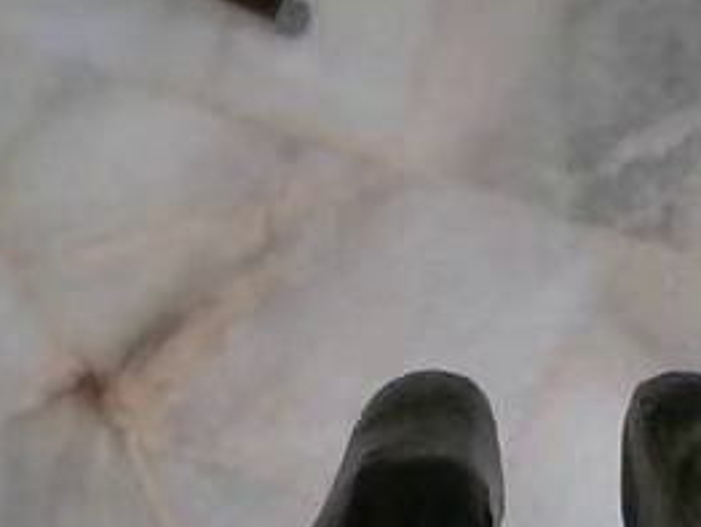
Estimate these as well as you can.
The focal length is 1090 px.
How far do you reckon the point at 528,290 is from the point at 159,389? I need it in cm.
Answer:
about 25.4 centimetres
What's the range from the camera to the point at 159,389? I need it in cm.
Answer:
about 71.4 centimetres
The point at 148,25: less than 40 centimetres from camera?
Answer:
no
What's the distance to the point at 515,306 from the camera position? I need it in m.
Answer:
about 0.725 metres
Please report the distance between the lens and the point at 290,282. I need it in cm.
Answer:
about 73.9 centimetres
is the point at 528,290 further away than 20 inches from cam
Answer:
yes
